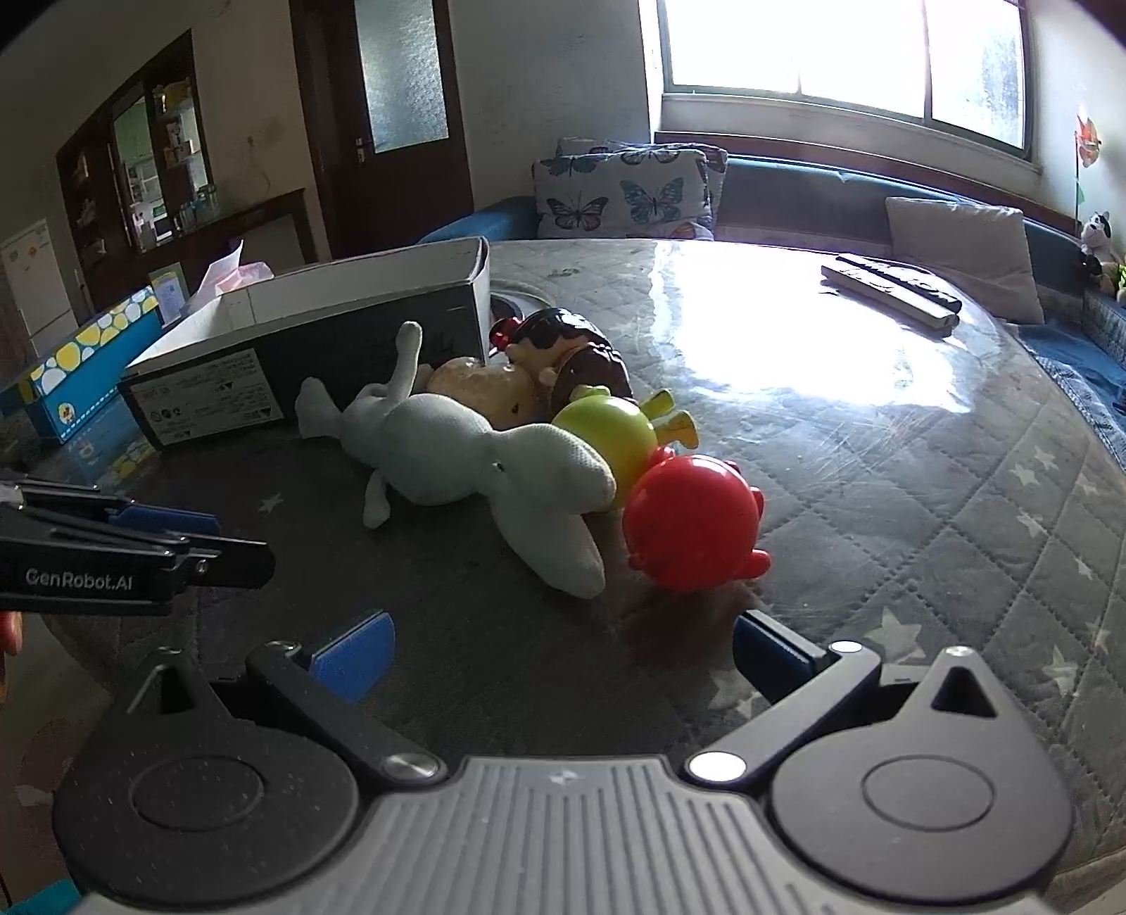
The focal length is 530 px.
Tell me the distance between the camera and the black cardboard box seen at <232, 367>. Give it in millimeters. 287 mm or so.
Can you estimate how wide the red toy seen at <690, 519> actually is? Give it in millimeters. Approximately 49 mm.
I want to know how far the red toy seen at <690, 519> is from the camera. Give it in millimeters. Estimated at 170 mm.
